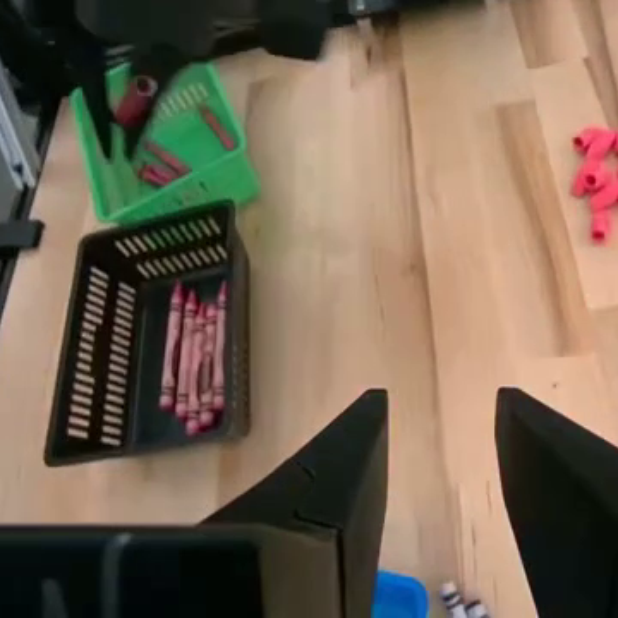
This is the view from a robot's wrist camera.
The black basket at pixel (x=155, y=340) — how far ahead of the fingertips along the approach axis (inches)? 10.1
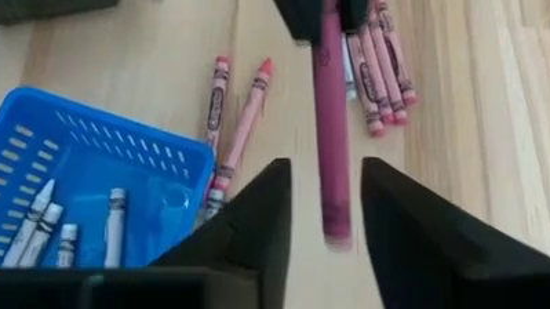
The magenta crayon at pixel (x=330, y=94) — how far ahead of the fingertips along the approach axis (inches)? 0.6
